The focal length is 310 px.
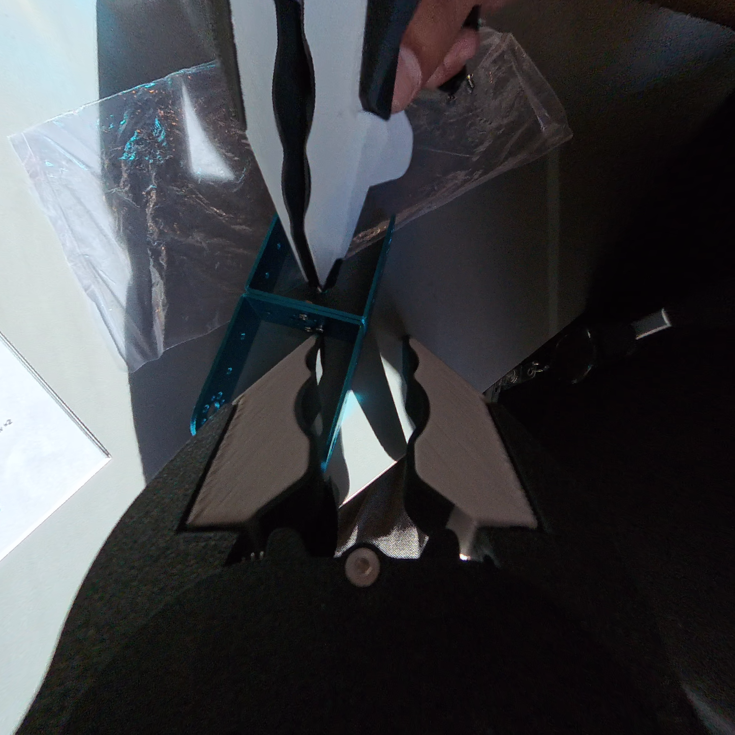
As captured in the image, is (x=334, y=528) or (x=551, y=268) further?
(x=551, y=268)

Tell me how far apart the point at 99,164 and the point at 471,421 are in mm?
248

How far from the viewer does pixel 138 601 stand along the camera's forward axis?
5.1cm

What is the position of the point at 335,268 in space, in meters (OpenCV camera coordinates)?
(-0.014, -0.043, 0.135)

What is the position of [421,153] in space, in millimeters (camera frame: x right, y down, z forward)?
(33, -133, 192)

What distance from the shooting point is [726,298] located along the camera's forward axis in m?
0.123

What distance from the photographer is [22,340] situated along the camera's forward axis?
0.151 meters

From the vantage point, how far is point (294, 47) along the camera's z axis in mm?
108

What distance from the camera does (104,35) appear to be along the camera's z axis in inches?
8.23

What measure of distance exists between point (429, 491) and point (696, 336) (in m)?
0.136

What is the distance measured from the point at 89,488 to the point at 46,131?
21.4 centimetres

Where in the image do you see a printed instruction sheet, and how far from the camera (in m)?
(31, 457), 0.137 m

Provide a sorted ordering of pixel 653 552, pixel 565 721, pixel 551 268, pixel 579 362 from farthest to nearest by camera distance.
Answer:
pixel 551 268 → pixel 579 362 → pixel 653 552 → pixel 565 721

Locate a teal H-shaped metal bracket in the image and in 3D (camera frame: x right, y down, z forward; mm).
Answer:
(242, 356), at (-60, -5, 148)

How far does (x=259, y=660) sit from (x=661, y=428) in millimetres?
148

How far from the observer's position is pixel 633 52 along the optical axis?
0.731 feet

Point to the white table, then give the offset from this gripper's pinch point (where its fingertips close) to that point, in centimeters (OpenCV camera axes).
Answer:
(40, 119), offset (-19.9, -13.6, 3.5)

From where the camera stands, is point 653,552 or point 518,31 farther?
point 518,31

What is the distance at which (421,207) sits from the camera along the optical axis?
0.181 m

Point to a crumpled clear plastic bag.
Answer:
(139, 218)

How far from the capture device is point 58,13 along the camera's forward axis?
0.213 m
